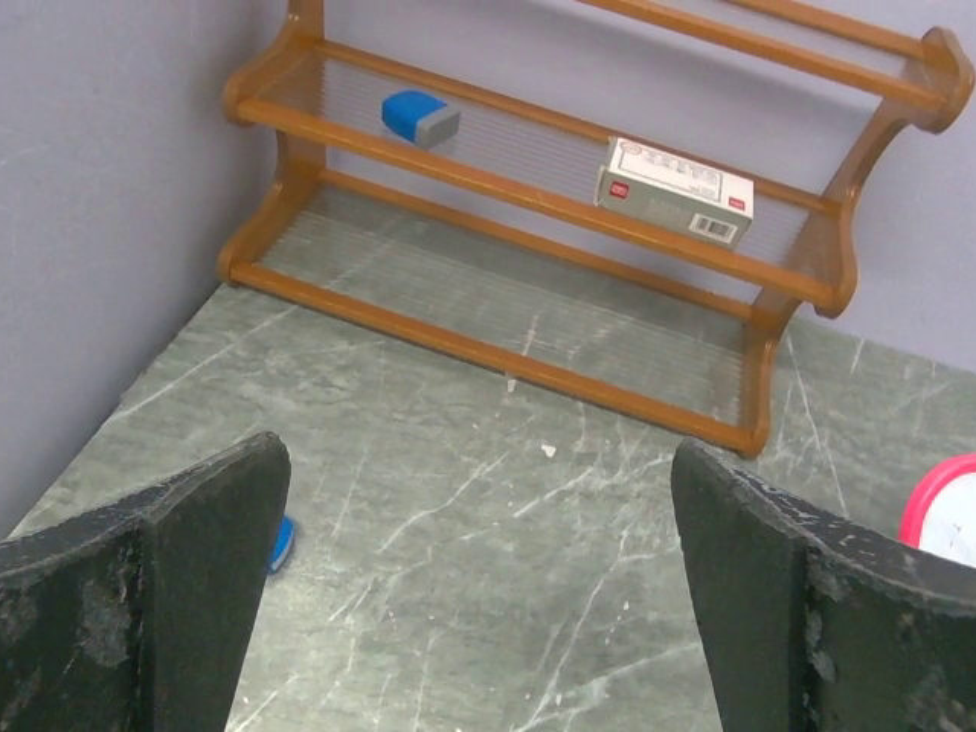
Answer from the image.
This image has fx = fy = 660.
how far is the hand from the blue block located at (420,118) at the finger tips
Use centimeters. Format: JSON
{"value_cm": 41.8}

